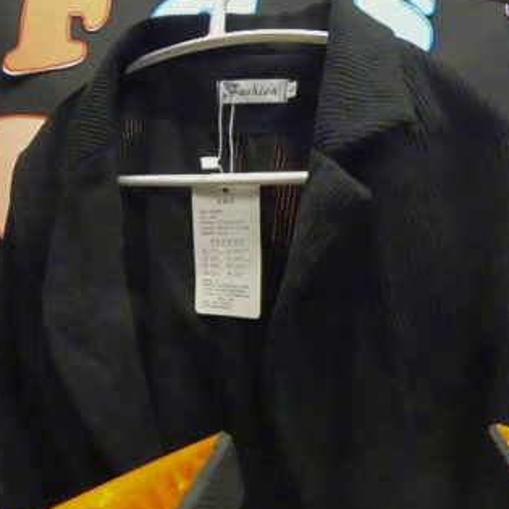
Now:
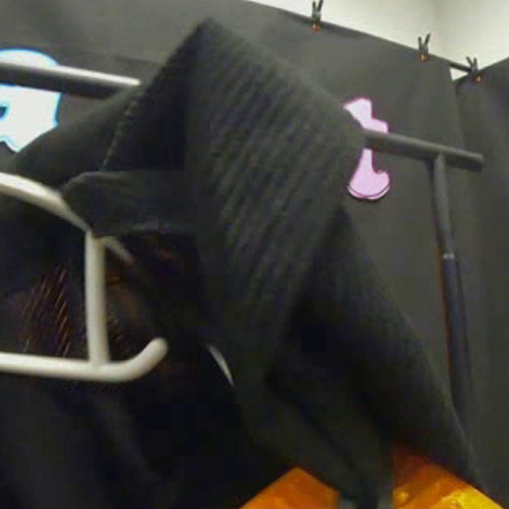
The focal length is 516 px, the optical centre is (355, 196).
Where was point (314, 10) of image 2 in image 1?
out of view
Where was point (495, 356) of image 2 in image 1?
out of view
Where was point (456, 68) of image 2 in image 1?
out of view
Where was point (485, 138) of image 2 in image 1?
out of view
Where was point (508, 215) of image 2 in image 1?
out of view
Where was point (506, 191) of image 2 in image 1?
out of view
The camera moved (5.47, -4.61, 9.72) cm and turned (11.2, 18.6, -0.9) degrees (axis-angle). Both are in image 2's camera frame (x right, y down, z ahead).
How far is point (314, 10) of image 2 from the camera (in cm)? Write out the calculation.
Match in image 1: out of view, so can't triangulate
Estimated depth ~ 134.3 cm
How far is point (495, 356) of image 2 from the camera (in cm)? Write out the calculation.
Match in image 1: out of view, so can't triangulate
Estimated depth ~ 126.4 cm
